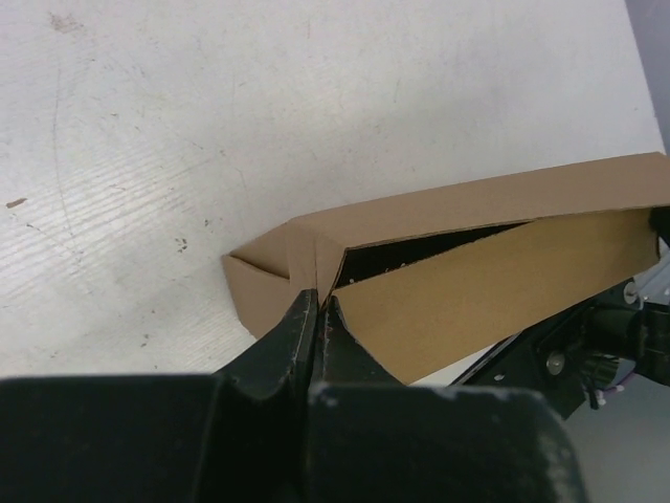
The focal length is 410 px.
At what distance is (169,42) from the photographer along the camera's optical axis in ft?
1.023

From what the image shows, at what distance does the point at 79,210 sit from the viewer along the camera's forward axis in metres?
0.293

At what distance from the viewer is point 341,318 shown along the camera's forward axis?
0.117 meters

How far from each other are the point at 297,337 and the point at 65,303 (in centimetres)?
26.7

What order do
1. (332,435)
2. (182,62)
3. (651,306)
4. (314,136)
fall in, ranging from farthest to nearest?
1. (651,306)
2. (314,136)
3. (182,62)
4. (332,435)

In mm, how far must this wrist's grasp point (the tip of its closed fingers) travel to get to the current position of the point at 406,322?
51

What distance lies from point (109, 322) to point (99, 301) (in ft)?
0.056

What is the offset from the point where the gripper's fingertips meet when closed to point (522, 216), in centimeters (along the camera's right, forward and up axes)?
(8.5, 2.2, 3.4)

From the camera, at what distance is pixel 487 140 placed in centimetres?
44.6

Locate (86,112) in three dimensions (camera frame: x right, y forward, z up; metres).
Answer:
(-0.177, 0.292, 0.103)

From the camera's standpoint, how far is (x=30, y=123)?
10.98 inches

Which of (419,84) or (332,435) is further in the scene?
(419,84)

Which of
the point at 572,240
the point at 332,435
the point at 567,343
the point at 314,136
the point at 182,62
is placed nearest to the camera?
the point at 332,435

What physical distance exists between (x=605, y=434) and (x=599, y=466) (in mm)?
43

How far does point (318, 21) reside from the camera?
36.0cm

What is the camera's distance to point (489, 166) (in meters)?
0.449

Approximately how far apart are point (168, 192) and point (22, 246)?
0.339 feet

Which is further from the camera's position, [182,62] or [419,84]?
[419,84]

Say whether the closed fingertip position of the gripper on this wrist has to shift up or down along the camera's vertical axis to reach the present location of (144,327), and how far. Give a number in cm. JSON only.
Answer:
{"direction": "down", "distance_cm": 3.8}

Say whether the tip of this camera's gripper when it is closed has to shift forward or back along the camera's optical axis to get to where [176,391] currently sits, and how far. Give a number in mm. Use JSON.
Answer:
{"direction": "back", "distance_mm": 117}

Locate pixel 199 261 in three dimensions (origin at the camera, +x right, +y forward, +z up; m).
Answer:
(-0.107, 0.329, -0.004)

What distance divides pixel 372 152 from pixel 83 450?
380 millimetres

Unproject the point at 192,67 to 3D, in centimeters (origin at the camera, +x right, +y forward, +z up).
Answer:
(-11.0, 31.9, 14.7)

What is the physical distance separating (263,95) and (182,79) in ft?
0.210

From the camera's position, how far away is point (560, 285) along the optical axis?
0.223 metres

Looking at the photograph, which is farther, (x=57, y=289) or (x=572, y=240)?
(x=57, y=289)

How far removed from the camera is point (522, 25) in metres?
0.460
